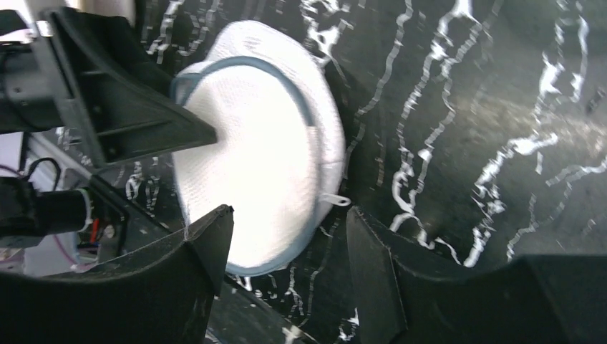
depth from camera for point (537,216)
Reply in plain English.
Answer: Its depth is about 18 cm.
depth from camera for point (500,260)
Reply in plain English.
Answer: Its depth is about 19 cm.
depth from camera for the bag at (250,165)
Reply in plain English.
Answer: Its depth is about 22 cm.
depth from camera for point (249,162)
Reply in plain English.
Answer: Its depth is about 22 cm.
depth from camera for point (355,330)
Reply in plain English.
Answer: Its depth is about 24 cm.
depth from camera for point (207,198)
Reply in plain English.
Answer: Its depth is about 26 cm.
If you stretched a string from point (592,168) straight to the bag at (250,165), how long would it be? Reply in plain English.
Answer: 20 cm or so.
